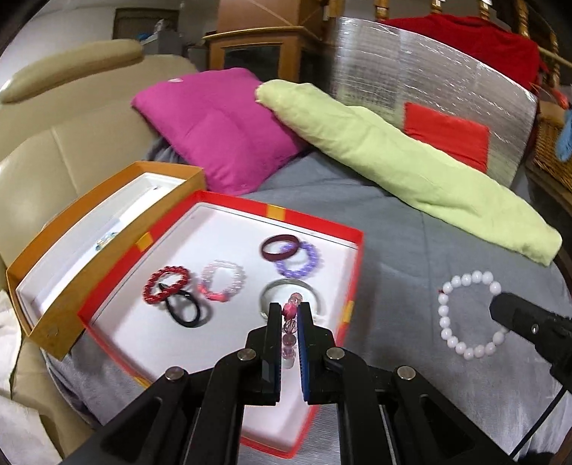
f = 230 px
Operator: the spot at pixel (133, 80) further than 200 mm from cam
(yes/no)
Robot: Yes.
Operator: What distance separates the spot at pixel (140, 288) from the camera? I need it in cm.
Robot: 23.6 cm.
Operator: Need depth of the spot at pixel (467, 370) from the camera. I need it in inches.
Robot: 6.5 in.
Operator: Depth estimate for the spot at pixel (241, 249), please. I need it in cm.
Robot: 29.2 cm.
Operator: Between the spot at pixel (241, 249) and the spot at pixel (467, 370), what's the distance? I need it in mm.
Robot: 321 mm.
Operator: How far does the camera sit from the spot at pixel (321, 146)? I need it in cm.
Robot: 45.1 cm.
